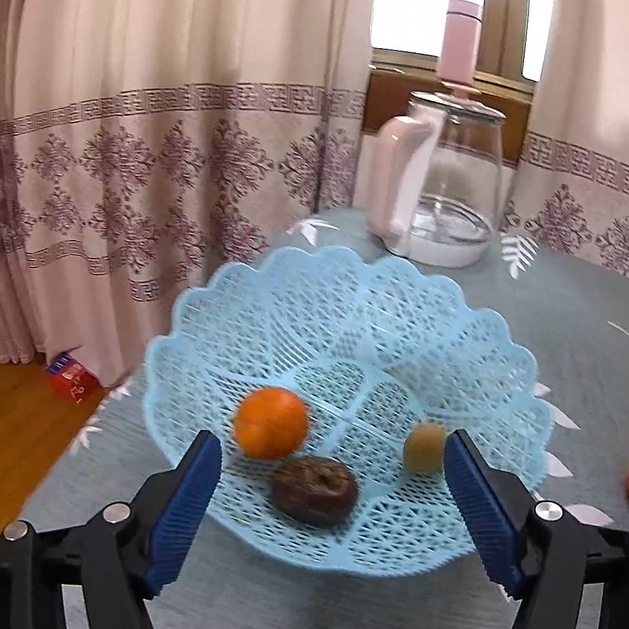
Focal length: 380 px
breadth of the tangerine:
3.9 centimeters
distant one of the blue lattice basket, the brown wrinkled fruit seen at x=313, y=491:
the blue lattice basket
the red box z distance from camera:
103.2 centimeters
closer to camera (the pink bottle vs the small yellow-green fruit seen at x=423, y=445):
the small yellow-green fruit
